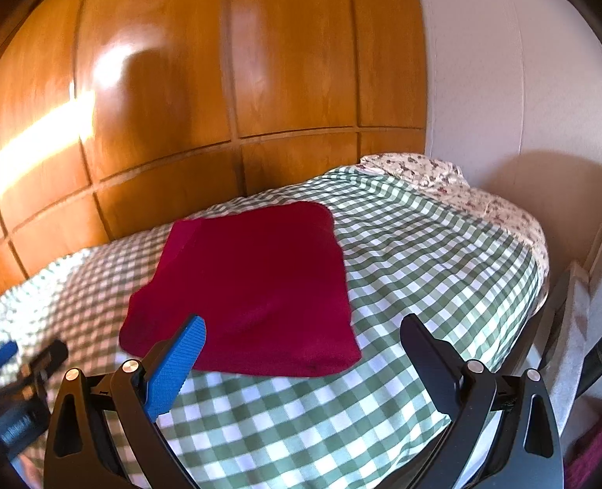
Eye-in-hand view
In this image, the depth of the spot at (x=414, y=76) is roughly 66.3 cm.
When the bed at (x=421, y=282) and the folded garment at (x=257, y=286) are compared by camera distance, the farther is the bed.
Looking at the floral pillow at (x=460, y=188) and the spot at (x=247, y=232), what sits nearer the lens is the spot at (x=247, y=232).
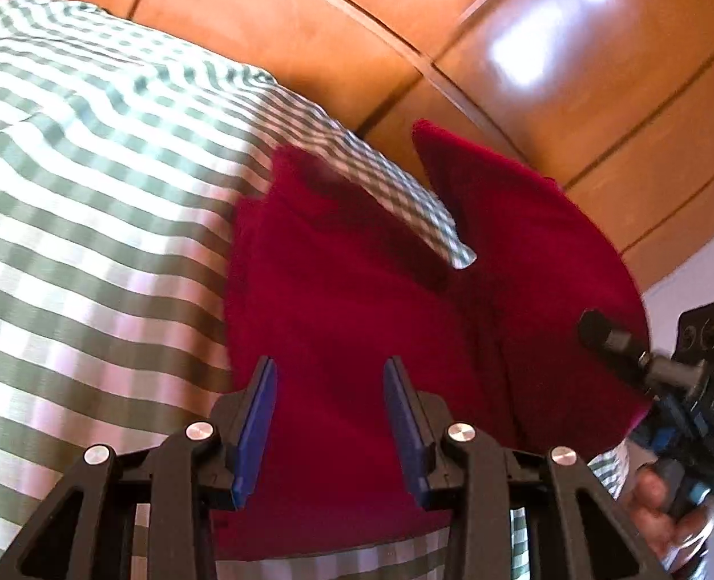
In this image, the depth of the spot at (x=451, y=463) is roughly 7.3 cm.
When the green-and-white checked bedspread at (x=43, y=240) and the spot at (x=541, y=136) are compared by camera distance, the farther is the spot at (x=541, y=136).
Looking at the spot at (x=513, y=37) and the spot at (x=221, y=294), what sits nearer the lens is the spot at (x=221, y=294).
